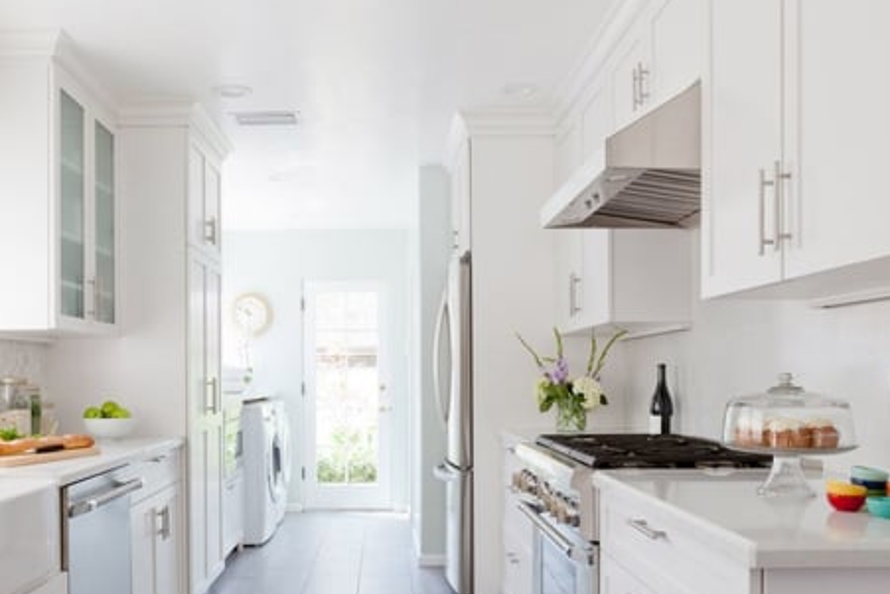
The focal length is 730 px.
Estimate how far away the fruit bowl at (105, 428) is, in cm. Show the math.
Edges: (84, 428), (134, 428)
Real size ≈ 22.0 cm
Size in pixels = 134 − 84 = 50 px
Distance = focal length × real size ÷ size in pixels = 730 × 22.0 ÷ 50 = 321.2 cm
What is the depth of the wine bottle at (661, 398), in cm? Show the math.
Edges: (661, 362), (661, 434)
Real size ≈ 28.6 cm
Size in pixels = 434 − 362 = 72 px
Distance = focal length × real size ÷ size in pixels = 730 × 28.6 ÷ 72 = 290.0 cm
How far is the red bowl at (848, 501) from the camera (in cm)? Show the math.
Edges: (827, 501), (865, 504)
Real size ≈ 7.4 cm
Size in pixels = √((865 − 827)² + (504 − 501)²) = 38 px
Distance = focal length × real size ÷ size in pixels = 730 × 7.4 ÷ 38 = 142.2 cm
